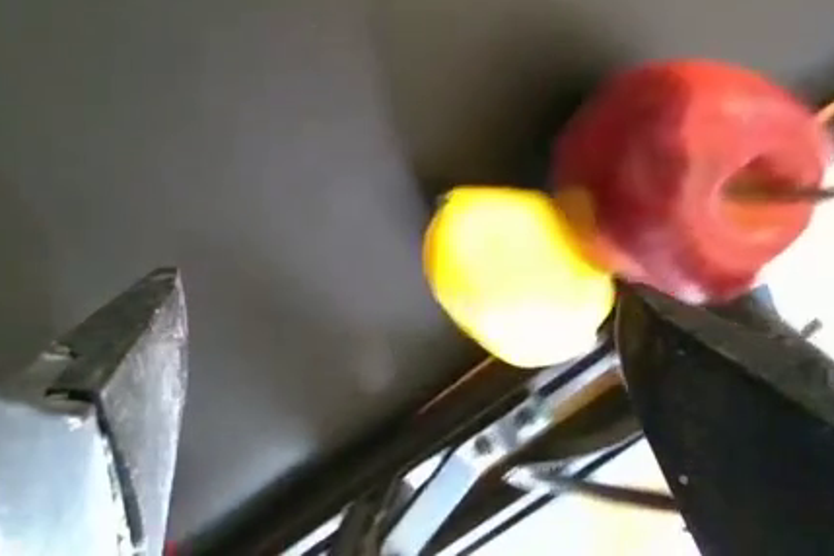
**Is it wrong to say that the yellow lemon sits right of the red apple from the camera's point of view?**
yes

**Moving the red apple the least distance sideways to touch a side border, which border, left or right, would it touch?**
right

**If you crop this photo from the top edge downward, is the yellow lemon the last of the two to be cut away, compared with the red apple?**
yes

